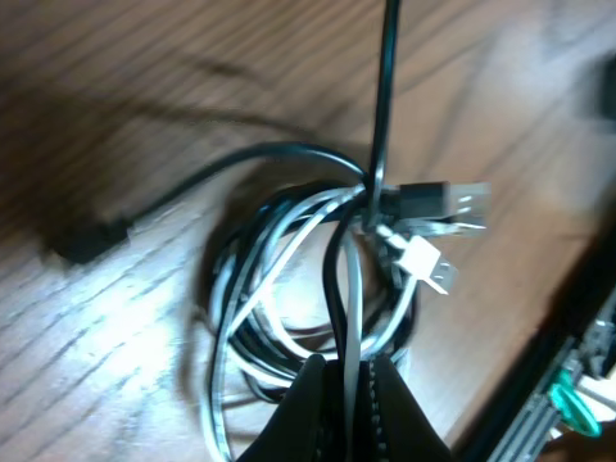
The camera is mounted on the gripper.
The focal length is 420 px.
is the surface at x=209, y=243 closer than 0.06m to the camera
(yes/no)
no

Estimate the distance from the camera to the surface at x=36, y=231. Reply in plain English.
The distance between the lens and the surface at x=36, y=231 is 0.121m.

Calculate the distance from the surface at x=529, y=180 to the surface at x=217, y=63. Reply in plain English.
From the surface at x=529, y=180 to the surface at x=217, y=63 it is 0.196m.

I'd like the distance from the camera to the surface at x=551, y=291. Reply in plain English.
In camera coordinates, the surface at x=551, y=291 has a depth of 0.287m.

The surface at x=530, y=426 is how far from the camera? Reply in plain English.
From the viewpoint of this photo, the surface at x=530, y=426 is 0.272m away.

